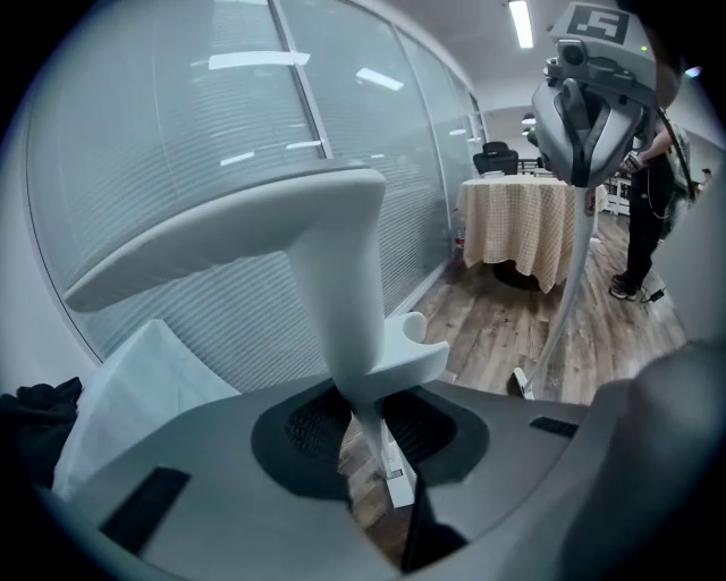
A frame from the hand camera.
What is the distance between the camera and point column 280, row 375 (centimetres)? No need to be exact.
Close to 64 centimetres.

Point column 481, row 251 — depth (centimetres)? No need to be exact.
Somewhere near 104 centimetres.

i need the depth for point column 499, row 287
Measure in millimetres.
I'd estimate 1108 millimetres.

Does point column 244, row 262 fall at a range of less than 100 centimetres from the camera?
yes

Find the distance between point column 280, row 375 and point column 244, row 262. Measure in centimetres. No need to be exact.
Roughly 48 centimetres in a straight line.

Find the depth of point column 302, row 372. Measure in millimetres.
Somewhere near 718 millimetres.

